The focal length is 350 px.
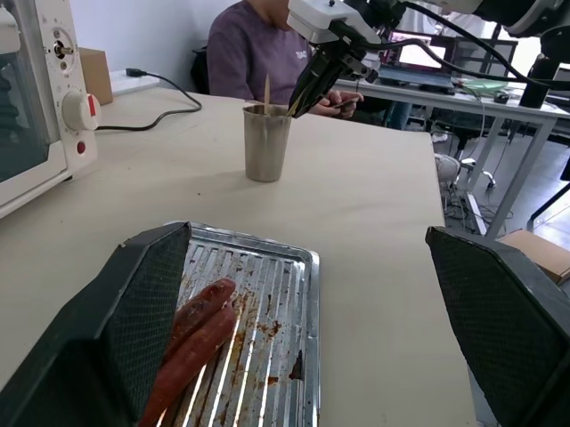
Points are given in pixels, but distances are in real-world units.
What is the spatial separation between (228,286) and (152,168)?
0.844 feet

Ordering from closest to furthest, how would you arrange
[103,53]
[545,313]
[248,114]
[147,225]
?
[545,313] → [147,225] → [248,114] → [103,53]

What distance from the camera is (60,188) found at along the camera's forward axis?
0.378 meters

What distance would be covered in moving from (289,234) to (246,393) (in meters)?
0.171

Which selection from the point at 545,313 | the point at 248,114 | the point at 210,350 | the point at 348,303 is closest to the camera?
the point at 545,313

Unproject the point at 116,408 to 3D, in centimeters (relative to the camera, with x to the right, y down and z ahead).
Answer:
(-3.0, 3.5, 6.3)

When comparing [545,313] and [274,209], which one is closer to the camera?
[545,313]

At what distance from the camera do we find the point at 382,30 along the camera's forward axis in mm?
345

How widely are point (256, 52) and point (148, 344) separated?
1.192 metres

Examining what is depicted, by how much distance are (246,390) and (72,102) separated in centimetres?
32.2

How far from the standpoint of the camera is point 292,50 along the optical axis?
122.9cm

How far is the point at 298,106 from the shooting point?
40.5cm

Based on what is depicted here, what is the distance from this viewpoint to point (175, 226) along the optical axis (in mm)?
94

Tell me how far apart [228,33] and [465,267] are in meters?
1.169

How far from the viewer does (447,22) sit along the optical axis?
0.368 meters

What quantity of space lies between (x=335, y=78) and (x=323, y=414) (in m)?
0.316

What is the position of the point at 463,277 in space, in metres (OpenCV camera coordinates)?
(0.042, 0.015, 0.082)

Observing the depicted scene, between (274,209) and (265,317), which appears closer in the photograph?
(265,317)

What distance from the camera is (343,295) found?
271 mm

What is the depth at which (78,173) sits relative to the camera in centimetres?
41.2

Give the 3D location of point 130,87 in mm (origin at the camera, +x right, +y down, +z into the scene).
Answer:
(-333, -281, 756)

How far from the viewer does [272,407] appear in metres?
0.186

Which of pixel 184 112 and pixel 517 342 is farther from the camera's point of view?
pixel 184 112
